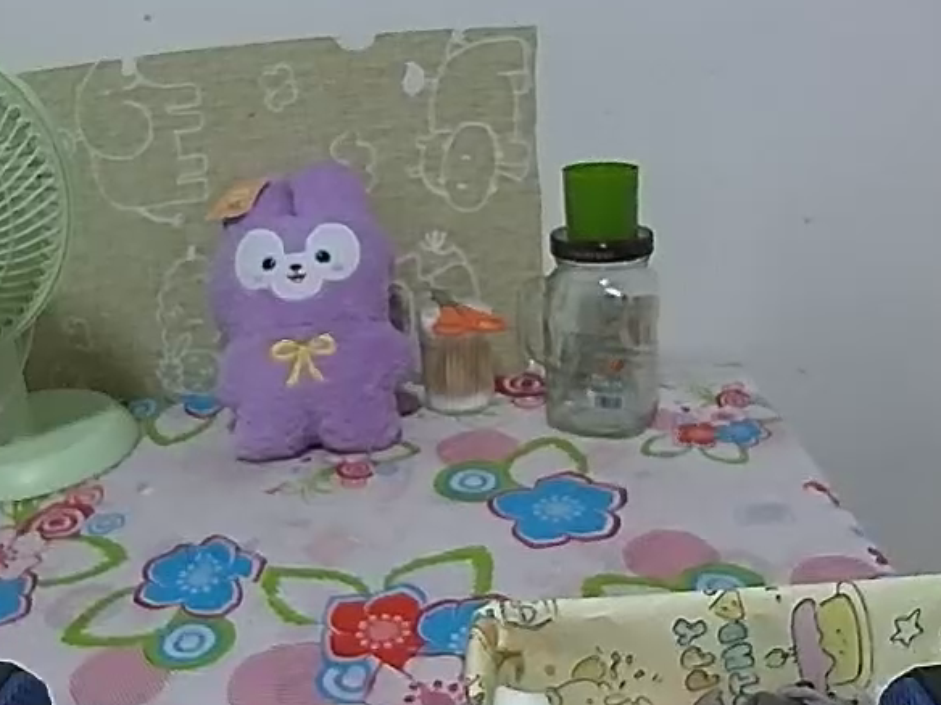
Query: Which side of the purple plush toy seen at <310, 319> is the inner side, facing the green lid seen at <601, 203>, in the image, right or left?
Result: right
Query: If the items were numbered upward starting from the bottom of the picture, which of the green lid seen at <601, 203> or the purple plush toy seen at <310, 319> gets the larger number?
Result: the green lid
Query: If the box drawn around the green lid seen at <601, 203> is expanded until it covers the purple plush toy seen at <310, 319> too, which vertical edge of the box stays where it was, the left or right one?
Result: right
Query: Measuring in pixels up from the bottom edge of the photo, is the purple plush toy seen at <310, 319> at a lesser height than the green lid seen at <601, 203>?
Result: yes
